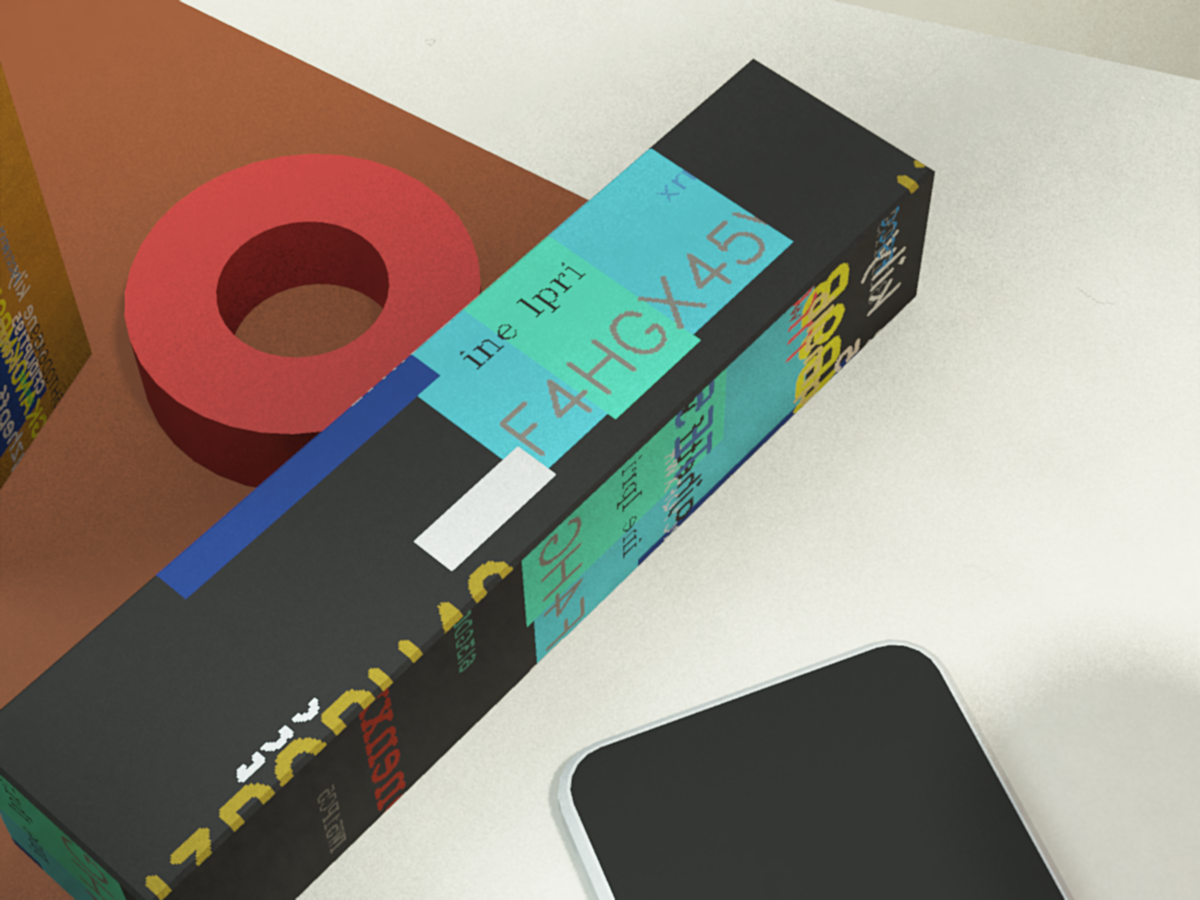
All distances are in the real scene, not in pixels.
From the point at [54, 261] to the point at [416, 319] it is 66 millimetres.
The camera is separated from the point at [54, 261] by 434 millimetres.
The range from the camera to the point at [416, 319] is 440 millimetres.
